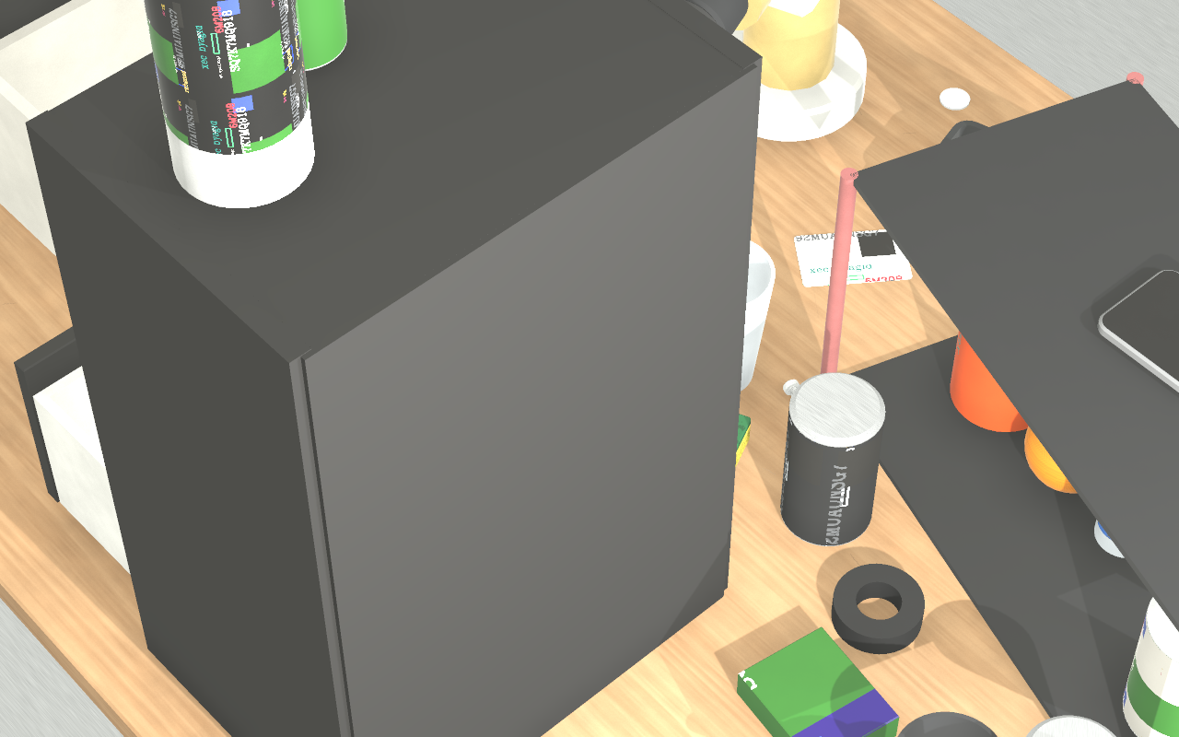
The card seen at (865, 258) sits 2.0 m from the camera.
The point at (803, 528) is at a depth of 1.8 m.
The camera is separated from the point at (701, 1) by 1.8 m.
Relative to the camera, the box seen at (815, 693) sits at a depth of 1.7 m.
The photo places the can seen at (832, 458) at a depth of 1.8 m.
The point at (189, 217) is at a depth of 1.4 m.
The distance between the lens and the point at (642, 640) is 1.8 m.
In camera coordinates, the point at (954, 347) has a depth of 2.0 m.
